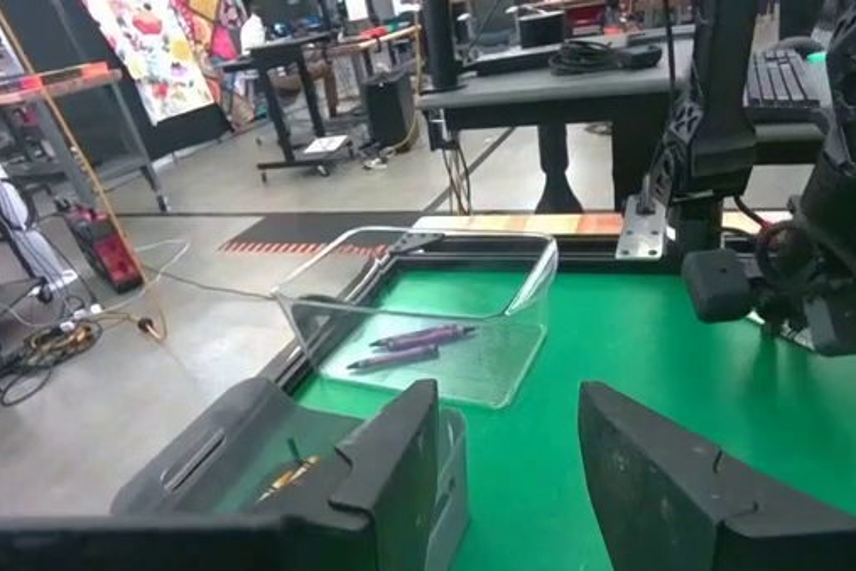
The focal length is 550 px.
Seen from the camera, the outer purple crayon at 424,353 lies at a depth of fifty-two centimetres.
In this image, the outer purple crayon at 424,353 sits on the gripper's left.
